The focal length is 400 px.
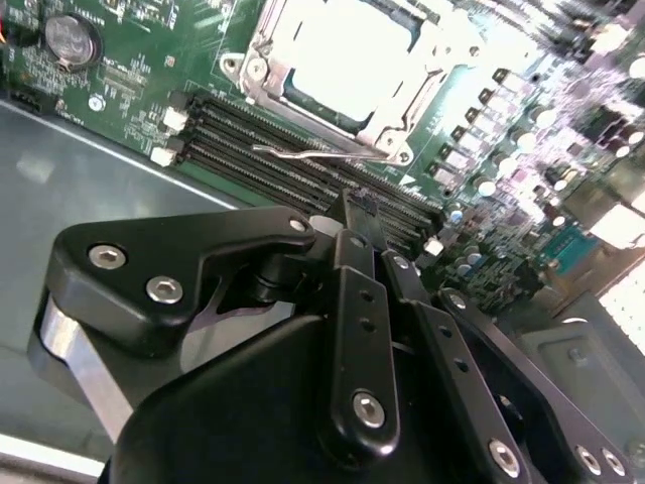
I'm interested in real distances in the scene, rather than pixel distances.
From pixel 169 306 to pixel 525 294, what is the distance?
0.734 ft

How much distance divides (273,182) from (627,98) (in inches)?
6.81

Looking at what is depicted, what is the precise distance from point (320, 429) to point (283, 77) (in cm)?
15.4

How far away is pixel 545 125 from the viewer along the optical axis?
18.4 cm

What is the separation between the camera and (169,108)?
0.580 feet

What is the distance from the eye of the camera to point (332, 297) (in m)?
0.09

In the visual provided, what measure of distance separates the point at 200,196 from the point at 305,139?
0.207ft

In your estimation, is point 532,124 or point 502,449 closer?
point 502,449

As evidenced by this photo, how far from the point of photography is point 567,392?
0.562 ft

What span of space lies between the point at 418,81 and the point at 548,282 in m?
0.13

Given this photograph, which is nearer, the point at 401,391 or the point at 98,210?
the point at 401,391

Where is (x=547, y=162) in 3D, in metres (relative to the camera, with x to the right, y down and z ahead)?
(0.115, -0.039, 0.202)

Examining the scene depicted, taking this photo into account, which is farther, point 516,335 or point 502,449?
point 516,335

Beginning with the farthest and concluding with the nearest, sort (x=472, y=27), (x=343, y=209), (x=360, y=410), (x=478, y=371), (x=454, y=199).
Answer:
(x=454, y=199), (x=472, y=27), (x=343, y=209), (x=478, y=371), (x=360, y=410)

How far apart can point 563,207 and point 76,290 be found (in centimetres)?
22.8

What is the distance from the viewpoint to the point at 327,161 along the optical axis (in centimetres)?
20.4

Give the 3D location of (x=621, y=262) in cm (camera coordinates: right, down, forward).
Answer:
(15.0, 1.1, 19.7)

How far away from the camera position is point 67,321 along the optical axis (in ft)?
0.23

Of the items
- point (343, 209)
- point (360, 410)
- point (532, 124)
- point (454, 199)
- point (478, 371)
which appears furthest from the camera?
point (454, 199)

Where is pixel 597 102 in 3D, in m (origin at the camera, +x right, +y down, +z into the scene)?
(0.129, -0.064, 0.184)

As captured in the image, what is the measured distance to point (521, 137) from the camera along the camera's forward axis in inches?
7.39

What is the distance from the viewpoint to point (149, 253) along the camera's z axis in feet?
0.25

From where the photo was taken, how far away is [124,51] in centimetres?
18.1
